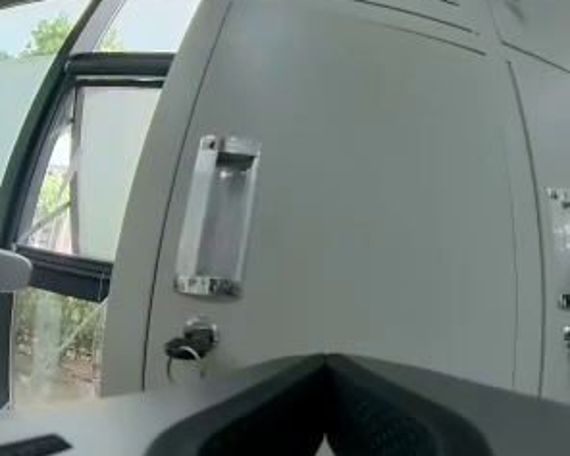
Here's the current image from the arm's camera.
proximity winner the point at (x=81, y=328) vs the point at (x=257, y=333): The point at (x=257, y=333).
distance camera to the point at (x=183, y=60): 21.2 centimeters.
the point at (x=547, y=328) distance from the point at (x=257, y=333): 22.8 centimeters.
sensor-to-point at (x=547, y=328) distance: 17.3 centimeters.
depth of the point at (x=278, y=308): 17.8 centimeters.
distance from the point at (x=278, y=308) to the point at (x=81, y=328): 115.8 centimeters.
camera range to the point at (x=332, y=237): 18.7 centimeters.
